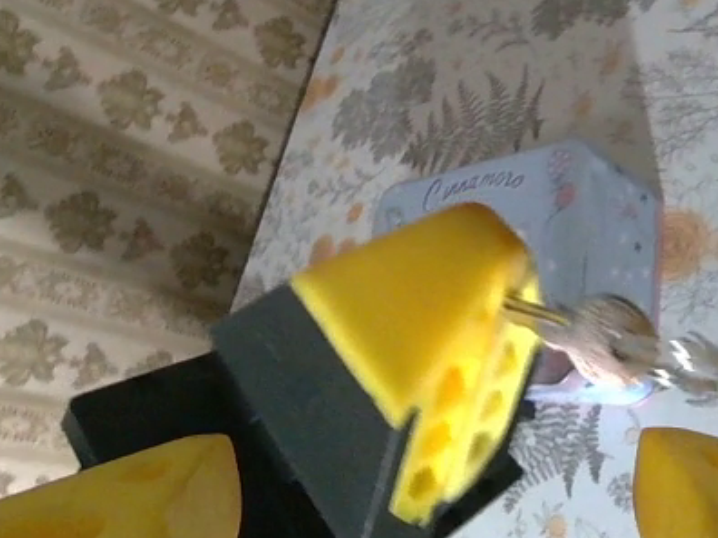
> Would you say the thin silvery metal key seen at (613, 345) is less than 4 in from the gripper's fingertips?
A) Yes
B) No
A) Yes
